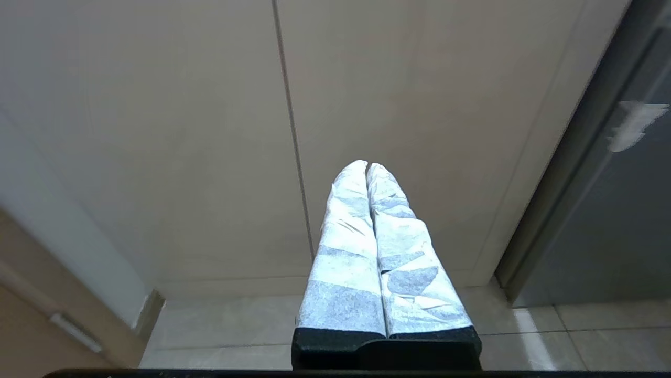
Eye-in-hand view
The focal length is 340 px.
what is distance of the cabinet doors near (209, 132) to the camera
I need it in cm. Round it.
68
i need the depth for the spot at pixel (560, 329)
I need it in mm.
1030
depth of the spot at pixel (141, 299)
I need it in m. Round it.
1.04
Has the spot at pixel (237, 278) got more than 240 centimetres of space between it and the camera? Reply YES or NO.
NO.
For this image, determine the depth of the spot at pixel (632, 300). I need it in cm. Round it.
109
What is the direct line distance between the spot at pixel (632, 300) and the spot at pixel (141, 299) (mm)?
1526
